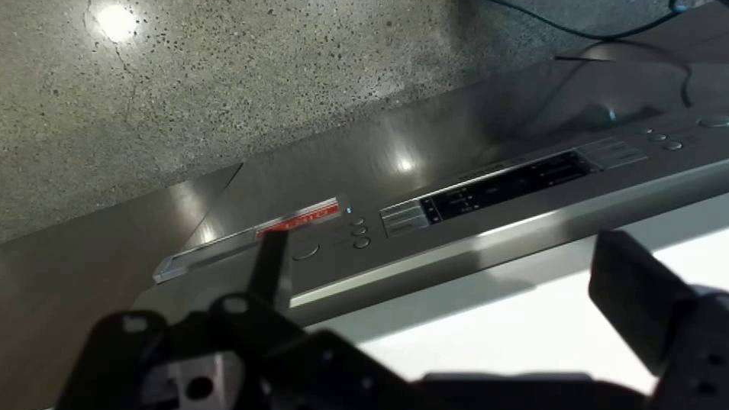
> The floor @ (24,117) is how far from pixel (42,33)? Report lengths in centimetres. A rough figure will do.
Straight-line distance, pixel (42,33) to the floor @ (24,117): 17 cm.
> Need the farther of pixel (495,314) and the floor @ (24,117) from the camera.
In this photo, of pixel (495,314) and the floor @ (24,117), the more distant one is the floor @ (24,117).
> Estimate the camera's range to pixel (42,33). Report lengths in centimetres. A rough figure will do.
The z-distance from the camera to pixel (42,33) is 103 cm.
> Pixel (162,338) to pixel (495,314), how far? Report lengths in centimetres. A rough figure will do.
In the real scene, pixel (162,338) and pixel (495,314) are separated by 24 cm, point to point.
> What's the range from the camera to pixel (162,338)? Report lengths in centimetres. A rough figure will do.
Pixel (162,338) sits 10 cm from the camera.
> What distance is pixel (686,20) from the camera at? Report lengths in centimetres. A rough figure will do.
From the lens, pixel (686,20) is about 98 cm away.
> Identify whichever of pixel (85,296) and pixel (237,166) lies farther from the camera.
Depth comparison of pixel (85,296) and pixel (237,166): the farther is pixel (237,166).
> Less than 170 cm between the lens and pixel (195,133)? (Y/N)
Y
